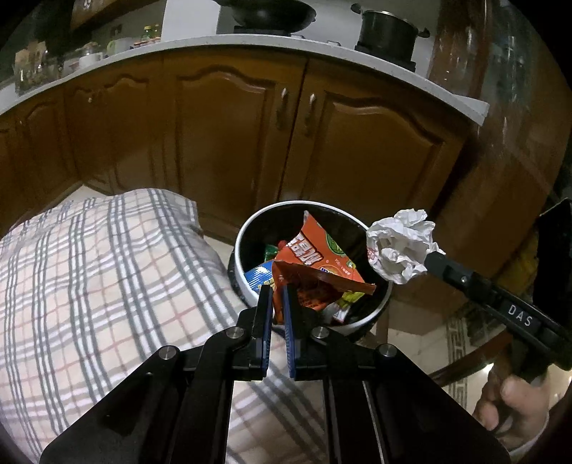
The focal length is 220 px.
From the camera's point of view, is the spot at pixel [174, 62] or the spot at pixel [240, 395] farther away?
The spot at pixel [174, 62].
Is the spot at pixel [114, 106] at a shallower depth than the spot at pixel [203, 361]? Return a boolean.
False
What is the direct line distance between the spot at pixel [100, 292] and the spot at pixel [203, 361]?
0.220m.
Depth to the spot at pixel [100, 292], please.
0.188m.
